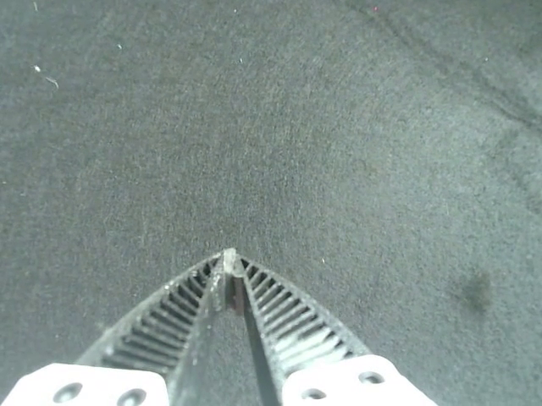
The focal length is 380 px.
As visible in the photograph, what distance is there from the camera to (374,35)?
21.2cm

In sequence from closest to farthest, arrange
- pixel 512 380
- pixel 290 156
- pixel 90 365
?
pixel 90 365
pixel 512 380
pixel 290 156

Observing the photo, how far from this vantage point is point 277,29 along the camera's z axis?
0.722ft

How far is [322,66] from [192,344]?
0.166 m

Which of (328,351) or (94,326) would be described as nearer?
(328,351)

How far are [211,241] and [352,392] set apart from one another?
118mm

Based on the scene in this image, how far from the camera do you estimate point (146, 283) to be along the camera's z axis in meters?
0.176

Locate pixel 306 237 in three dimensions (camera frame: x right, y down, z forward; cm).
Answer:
(2.0, 1.8, 17.6)

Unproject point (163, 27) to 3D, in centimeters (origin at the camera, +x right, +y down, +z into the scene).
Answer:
(-5.9, -10.2, 22.9)

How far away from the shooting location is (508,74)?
197 mm

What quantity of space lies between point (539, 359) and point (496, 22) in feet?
0.558

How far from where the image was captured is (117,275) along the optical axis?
0.585 feet

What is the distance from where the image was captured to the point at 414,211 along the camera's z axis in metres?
0.176

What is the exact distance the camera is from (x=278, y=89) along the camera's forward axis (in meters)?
0.206

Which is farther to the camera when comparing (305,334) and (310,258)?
(310,258)

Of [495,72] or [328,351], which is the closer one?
[328,351]

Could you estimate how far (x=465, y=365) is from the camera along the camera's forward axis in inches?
6.03

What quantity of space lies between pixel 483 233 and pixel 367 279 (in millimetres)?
55

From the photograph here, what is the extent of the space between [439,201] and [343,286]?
0.059m

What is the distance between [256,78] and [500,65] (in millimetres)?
126

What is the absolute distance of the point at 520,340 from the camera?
0.506 feet

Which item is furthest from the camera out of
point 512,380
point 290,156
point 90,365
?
point 290,156

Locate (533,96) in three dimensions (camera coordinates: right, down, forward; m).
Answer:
(0.135, -0.051, 0.191)
